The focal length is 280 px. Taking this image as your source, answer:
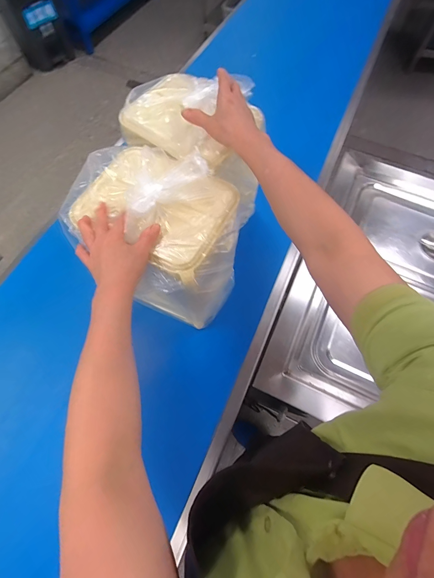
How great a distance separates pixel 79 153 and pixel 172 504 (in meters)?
2.170

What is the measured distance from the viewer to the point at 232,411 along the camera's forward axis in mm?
586

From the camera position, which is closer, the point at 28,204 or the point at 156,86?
the point at 156,86

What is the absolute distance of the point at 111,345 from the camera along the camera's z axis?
318mm

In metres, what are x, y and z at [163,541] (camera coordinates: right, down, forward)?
(-0.043, 0.202, 0.227)

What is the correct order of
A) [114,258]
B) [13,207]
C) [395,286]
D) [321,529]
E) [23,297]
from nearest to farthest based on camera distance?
[321,529] < [395,286] < [114,258] < [23,297] < [13,207]

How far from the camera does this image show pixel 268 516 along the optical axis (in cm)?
25.3

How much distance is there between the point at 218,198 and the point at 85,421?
34.7 centimetres

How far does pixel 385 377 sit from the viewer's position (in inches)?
9.87

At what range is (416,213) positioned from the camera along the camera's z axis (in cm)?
81.3

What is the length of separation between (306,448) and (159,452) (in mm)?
313

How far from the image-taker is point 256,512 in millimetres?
268

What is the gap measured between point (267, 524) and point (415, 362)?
7.44 inches

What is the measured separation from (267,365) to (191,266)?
13.08 inches

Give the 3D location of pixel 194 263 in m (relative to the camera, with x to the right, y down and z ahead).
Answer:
(-0.032, -0.037, 0.414)

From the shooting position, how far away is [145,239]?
0.414 m

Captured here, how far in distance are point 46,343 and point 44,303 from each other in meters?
0.110

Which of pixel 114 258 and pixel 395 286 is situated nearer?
pixel 395 286

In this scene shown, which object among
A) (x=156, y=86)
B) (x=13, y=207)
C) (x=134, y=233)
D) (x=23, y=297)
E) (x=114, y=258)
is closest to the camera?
(x=114, y=258)

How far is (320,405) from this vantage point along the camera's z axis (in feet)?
1.930

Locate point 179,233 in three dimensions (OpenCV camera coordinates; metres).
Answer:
(-0.057, -0.085, 0.436)

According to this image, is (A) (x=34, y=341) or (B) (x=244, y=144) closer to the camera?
(B) (x=244, y=144)

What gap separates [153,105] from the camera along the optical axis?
550mm
